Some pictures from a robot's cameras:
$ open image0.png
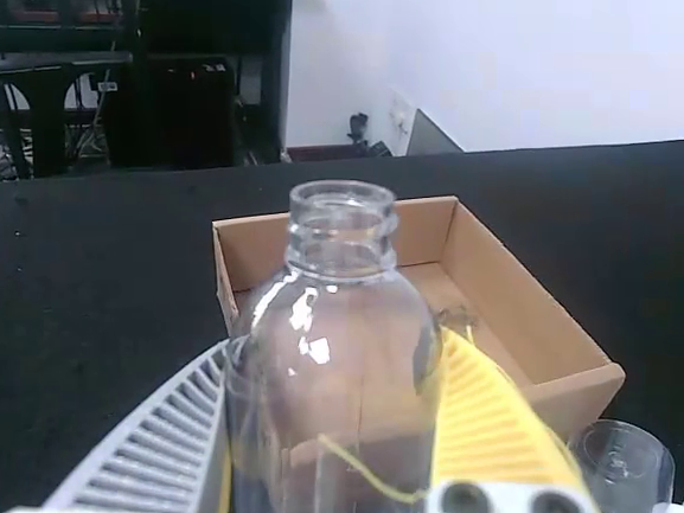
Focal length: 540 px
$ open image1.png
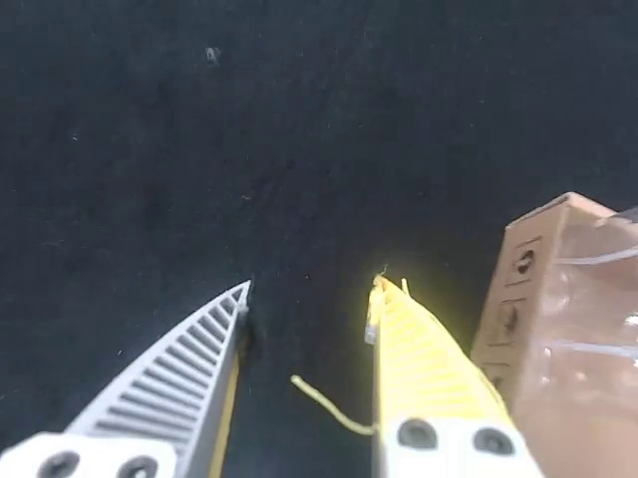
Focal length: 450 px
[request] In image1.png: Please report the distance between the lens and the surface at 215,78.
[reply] 24.8 cm
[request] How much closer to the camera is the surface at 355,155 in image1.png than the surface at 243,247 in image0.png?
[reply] 6.5 cm
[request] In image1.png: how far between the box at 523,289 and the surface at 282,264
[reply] 11.0 cm
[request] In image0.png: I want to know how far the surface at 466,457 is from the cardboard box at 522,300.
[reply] 22.7 cm
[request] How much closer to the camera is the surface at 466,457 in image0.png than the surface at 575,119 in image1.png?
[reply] 18.8 cm
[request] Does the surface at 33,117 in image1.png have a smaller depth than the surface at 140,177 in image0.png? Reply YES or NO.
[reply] YES
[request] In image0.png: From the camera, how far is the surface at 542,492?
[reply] 7.9 cm
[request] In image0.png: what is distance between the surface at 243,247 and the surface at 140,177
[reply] 15.9 cm
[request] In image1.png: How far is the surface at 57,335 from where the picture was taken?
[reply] 20.2 cm
